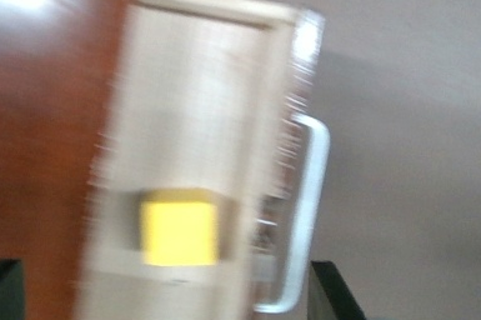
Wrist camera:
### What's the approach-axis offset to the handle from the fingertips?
~37.4 cm.

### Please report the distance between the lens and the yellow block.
~37.8 cm.

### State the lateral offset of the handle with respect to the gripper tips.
14.0 cm right.

